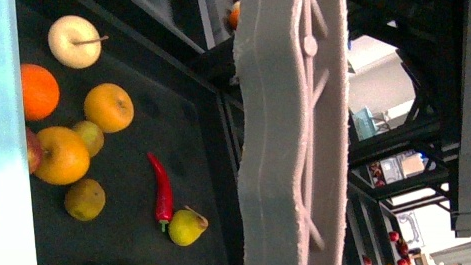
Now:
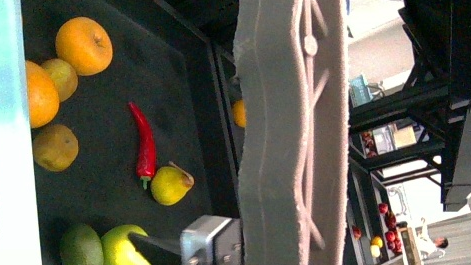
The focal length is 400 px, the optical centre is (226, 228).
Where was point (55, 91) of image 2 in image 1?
[86, 150]
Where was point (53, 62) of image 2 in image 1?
[82, 124]
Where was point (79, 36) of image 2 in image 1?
[105, 100]
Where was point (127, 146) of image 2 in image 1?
[147, 193]
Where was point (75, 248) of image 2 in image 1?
out of view
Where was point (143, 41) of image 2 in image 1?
[159, 97]
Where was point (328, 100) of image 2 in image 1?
on the gripper
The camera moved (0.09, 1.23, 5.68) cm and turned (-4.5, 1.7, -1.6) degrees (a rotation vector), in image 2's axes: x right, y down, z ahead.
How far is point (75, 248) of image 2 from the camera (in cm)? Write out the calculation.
Same point in image 1: out of view, so can't triangulate
Depth: about 50.9 cm
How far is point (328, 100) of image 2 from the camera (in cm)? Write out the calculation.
Same point in image 1: it moves with the camera, so can't triangulate
Depth: about 6.9 cm
